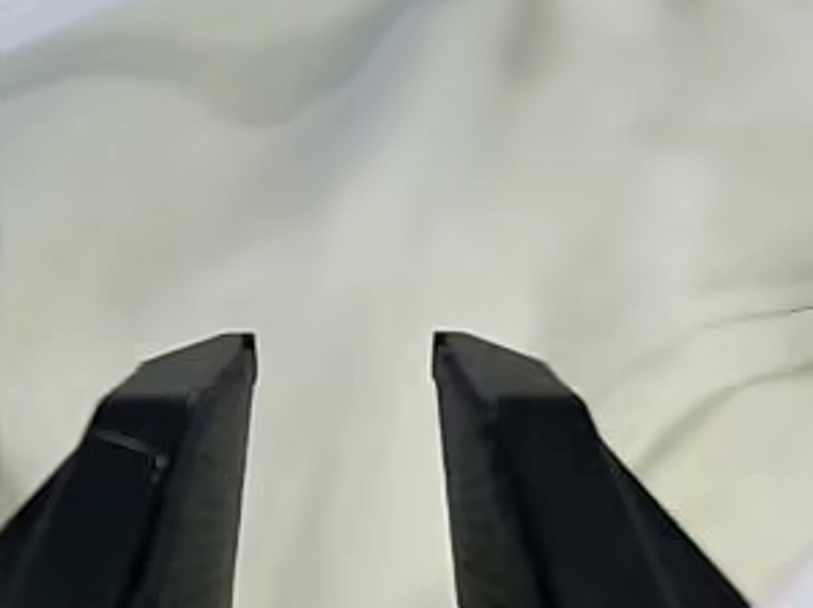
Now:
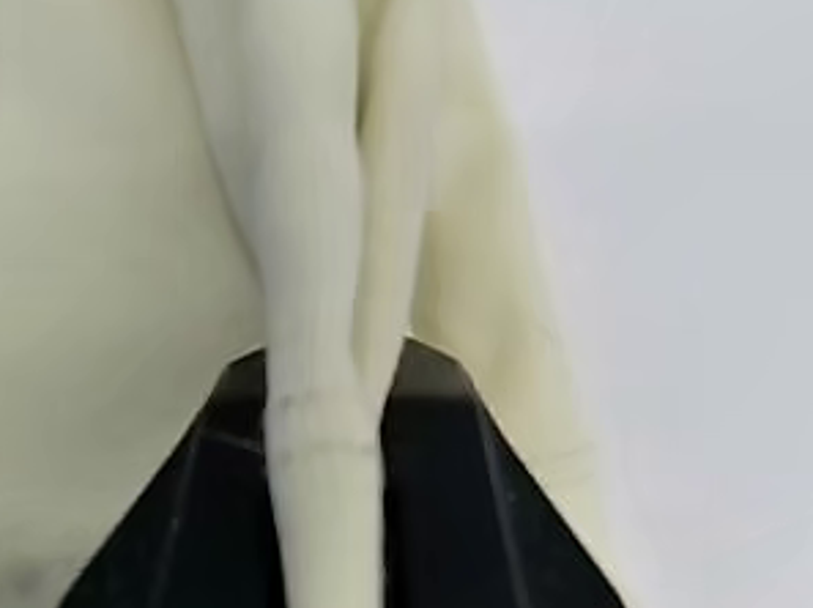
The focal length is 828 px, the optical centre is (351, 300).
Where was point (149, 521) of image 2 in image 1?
on the gripper
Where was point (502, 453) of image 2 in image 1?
on the gripper
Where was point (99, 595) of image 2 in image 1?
on the gripper
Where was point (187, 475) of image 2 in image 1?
on the gripper
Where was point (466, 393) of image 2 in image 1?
on the gripper
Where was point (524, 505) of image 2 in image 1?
on the gripper
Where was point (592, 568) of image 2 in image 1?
on the gripper
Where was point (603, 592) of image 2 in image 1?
on the gripper
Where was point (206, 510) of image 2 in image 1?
on the gripper
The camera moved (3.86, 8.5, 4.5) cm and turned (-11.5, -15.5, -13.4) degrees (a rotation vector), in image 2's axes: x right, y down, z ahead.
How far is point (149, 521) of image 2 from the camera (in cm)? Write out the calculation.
Match in image 1: it moves with the camera, so can't triangulate
Depth ≈ 6.0 cm
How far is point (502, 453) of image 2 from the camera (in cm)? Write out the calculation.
Match in image 1: it moves with the camera, so can't triangulate
Depth ≈ 6.4 cm
